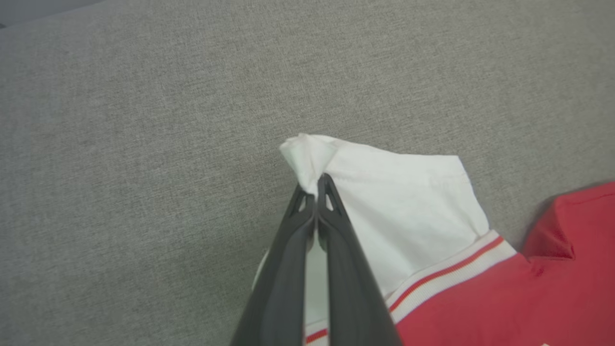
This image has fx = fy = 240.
does point (223, 76) exceed 0.08 meters in distance from the camera -> Yes
does point (85, 290) exceed 0.06 meters in distance from the camera -> Yes
does point (245, 143) exceed 0.07 meters in distance from the camera -> Yes
does point (352, 76) exceed 0.09 meters in distance from the camera -> Yes
does point (201, 219) exceed 0.3 meters in distance from the camera -> No
does point (510, 62) exceed 0.081 meters in distance from the camera -> Yes
Roughly how far is point (85, 290) from point (201, 219) in the actual scene? Roughly is fine. -> Around 0.07 meters
